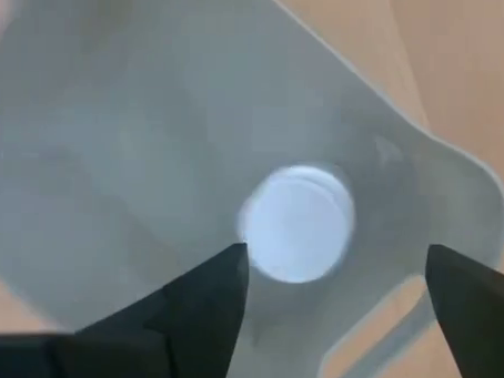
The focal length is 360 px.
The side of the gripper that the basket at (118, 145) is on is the left.
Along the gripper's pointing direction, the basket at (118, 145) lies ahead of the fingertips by 0.11m.
